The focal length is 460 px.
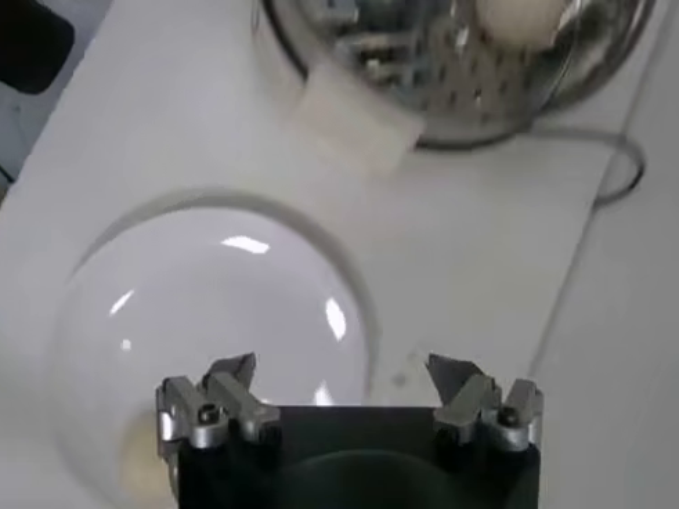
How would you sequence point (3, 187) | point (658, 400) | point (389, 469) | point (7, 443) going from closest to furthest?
1. point (389, 469)
2. point (7, 443)
3. point (658, 400)
4. point (3, 187)

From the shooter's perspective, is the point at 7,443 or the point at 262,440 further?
the point at 7,443

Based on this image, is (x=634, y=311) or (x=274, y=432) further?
(x=634, y=311)

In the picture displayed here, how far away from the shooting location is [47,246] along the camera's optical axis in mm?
436

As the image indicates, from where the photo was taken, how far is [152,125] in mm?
467

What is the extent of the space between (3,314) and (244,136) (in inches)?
11.59

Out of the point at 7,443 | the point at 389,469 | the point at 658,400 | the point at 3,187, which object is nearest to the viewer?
the point at 389,469

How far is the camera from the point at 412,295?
52.6cm

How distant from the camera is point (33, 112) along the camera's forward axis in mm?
899

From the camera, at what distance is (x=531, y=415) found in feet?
0.516

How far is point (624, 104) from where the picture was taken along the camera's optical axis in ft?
1.985

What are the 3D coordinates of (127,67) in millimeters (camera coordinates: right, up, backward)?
(-218, 193, -463)

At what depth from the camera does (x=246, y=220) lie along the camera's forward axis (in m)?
0.477

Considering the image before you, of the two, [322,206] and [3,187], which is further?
[3,187]

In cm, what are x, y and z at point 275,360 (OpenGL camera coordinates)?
(-6.8, -11.2, -48.3)

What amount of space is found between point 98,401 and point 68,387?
0.102 feet

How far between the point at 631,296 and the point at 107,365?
2.003 feet

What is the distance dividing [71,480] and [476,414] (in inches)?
17.76

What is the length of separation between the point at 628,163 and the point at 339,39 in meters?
0.438

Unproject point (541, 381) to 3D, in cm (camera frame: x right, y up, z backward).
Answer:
(24.0, -15.1, -55.3)

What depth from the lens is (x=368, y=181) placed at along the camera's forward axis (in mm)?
519

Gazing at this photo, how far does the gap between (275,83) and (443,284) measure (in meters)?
0.293

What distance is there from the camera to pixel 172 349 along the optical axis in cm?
45.7
